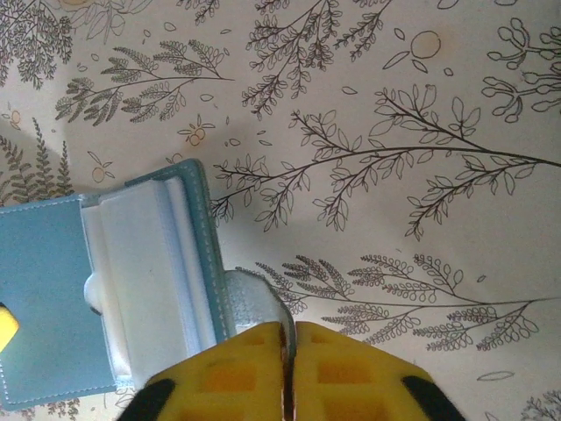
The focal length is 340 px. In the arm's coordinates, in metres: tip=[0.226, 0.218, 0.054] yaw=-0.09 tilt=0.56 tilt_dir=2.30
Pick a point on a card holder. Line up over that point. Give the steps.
Card holder: pixel (53, 298)
Spot straight below the gripper: (332, 295)
Offset right in the image ≈ -0.140 m
Offset up in the image ≈ -0.013 m
Image right, in the arm's axes = (cos(yaw), sin(yaw)) = (cos(-0.09), sin(-0.09)) = (0.996, -0.090)
Image up, in the arm's axes = (-sin(yaw), cos(yaw)) = (0.090, 0.996)
Move = offset right × image right + offset up × image up = -0.140 × (0.996, -0.090) + (-0.013) × (0.090, 0.996) = (-0.141, 0.000) m
Goal = tip + move = (0.226, 0.218) + (-0.141, 0.000) = (0.085, 0.218) m
Length of the move = √((-0.141)² + 0.000²) = 0.141 m
Lined up already (within 0.02 m)? 0.141 ≥ 0.02, so no
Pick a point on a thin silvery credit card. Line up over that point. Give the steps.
Thin silvery credit card: pixel (145, 272)
Spot straight below the gripper: (332, 295)
Offset right in the image ≈ -0.069 m
Offset up in the image ≈ 0.009 m
Image right, in the arm's axes = (cos(yaw), sin(yaw)) = (cos(-0.09), sin(-0.09)) = (0.996, -0.090)
Image up, in the arm's axes = (-sin(yaw), cos(yaw)) = (0.090, 0.996)
Move = offset right × image right + offset up × image up = -0.069 × (0.996, -0.090) + 0.009 × (0.090, 0.996) = (-0.068, 0.015) m
Goal = tip + move = (0.226, 0.218) + (-0.068, 0.015) = (0.158, 0.233) m
Length of the move = √((-0.068)² + 0.015²) = 0.070 m
Lined up already (within 0.02 m)? 0.070 ≥ 0.02, so no
